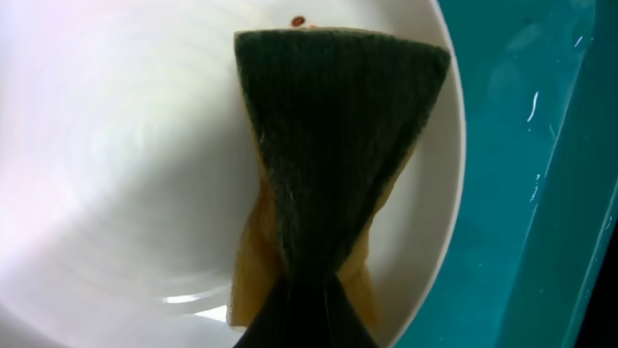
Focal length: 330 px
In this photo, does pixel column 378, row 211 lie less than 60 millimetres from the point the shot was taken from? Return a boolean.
false

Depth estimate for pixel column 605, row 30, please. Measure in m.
approximately 0.108 metres

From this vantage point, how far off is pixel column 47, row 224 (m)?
approximately 0.111 metres

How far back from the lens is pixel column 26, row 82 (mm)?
approximately 105 millimetres

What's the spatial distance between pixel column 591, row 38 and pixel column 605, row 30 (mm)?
approximately 4 millimetres

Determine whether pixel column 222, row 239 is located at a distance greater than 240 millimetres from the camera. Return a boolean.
false

